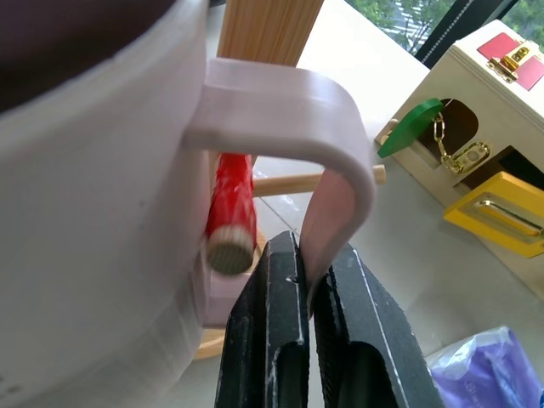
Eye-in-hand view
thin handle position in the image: <327, 154>
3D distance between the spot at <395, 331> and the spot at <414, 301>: 29.4 centimeters.
